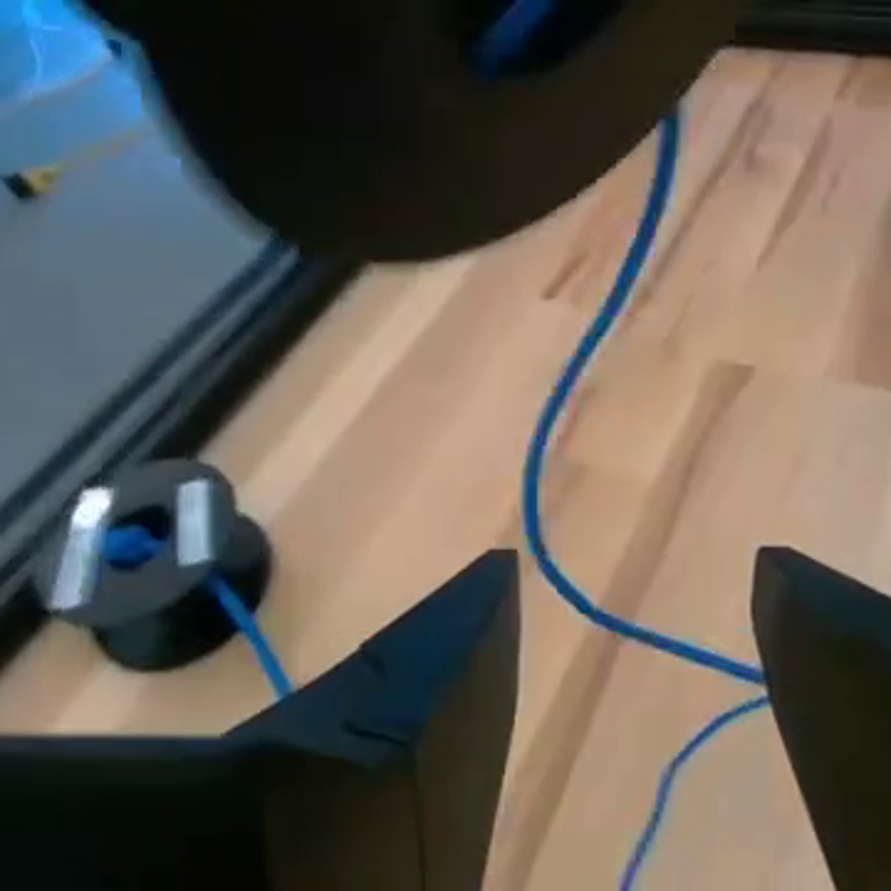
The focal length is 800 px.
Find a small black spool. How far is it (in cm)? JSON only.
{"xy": [149, 607], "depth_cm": 25.0}
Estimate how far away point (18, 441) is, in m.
1.611
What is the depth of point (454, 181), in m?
0.078
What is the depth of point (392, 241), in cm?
7.8
